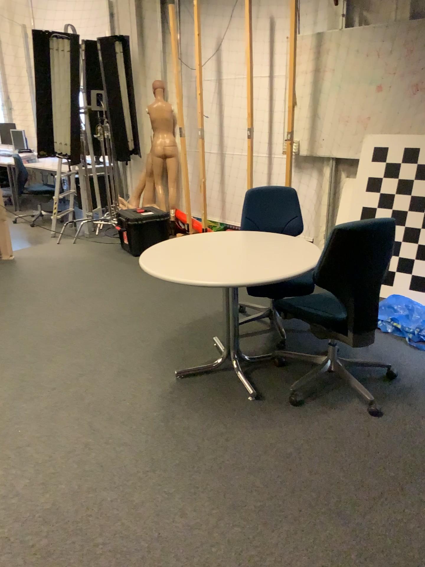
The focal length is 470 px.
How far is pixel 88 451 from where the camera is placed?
2148 mm

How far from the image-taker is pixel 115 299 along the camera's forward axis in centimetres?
385

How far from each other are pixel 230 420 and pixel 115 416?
59 cm

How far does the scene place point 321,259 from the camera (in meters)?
2.33

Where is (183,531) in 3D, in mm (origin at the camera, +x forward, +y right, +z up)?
(1733, -103, -936)

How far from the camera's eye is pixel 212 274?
2213 millimetres

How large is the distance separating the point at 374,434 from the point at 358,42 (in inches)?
122

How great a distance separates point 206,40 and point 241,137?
1.06 metres

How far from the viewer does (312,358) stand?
2.87 meters

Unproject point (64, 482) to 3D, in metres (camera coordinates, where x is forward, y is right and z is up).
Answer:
(1.97, -0.62, -0.86)

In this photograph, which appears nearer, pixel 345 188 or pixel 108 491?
pixel 108 491

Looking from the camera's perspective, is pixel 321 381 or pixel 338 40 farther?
pixel 338 40

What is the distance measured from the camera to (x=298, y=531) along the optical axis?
5.68ft

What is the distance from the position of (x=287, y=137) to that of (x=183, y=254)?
220 cm

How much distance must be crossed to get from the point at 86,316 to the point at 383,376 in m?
2.12

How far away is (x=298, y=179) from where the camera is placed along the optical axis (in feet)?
14.7

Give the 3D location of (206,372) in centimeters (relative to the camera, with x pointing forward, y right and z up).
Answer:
(277, -3, -56)

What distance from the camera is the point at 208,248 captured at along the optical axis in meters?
2.67

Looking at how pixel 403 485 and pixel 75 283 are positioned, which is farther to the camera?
pixel 75 283

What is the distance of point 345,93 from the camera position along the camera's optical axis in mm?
3939

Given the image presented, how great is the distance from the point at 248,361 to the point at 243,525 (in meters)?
1.25

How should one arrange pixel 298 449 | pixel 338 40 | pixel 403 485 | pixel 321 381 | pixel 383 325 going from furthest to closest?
1. pixel 338 40
2. pixel 383 325
3. pixel 321 381
4. pixel 298 449
5. pixel 403 485

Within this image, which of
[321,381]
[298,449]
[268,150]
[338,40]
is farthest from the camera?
[268,150]
